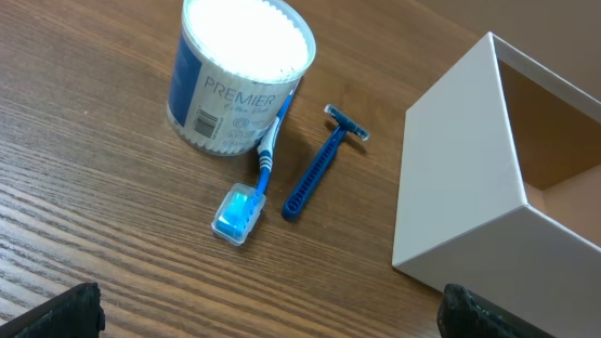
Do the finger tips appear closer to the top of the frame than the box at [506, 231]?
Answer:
No.
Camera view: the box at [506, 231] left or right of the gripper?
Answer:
Right for the box at [506, 231].
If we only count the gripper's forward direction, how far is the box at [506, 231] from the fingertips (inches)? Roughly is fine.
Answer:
About 3 inches.
